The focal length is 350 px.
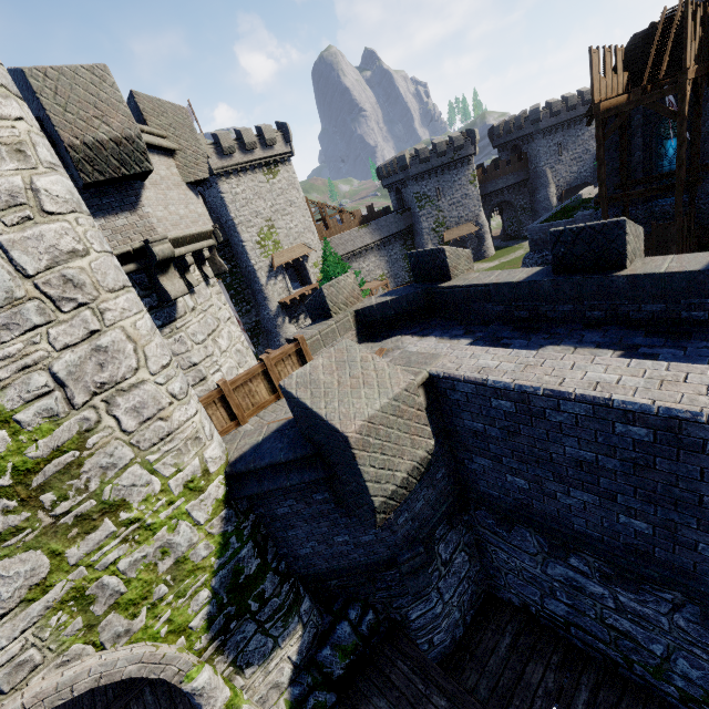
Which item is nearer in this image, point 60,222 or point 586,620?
point 60,222

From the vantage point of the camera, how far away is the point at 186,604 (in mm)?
4898

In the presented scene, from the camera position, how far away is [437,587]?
7570mm

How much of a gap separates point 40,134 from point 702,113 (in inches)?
1109

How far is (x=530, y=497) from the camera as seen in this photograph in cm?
565

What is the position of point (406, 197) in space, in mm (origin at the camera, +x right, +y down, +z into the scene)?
(7465, -22717, 51375)

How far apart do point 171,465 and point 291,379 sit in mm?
1895

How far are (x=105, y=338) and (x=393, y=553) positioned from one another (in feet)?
17.3

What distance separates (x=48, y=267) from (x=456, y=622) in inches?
399

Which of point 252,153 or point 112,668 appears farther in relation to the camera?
point 252,153

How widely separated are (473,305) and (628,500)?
19.4 ft

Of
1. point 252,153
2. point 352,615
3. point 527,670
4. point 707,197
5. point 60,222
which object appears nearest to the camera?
point 60,222

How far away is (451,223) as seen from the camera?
169 ft

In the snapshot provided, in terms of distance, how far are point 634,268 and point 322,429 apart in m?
6.73

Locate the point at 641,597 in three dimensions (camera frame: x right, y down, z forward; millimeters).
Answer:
(4622, 3909, 5699)

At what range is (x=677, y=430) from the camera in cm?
364

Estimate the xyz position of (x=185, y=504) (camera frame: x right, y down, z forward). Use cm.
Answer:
(-227, 202, 476)

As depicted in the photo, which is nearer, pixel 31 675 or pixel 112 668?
pixel 31 675

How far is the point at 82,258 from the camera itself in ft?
12.7

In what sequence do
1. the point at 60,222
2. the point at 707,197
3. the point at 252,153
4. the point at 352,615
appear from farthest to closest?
1. the point at 252,153
2. the point at 707,197
3. the point at 352,615
4. the point at 60,222

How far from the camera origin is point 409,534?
5.94m

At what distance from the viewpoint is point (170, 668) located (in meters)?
4.71

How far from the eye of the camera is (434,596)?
755 centimetres
